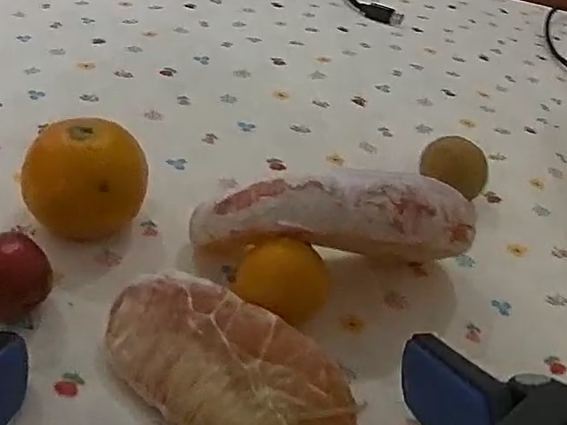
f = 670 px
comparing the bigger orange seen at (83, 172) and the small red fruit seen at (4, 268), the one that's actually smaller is the small red fruit.
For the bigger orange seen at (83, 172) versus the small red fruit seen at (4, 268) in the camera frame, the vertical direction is up.
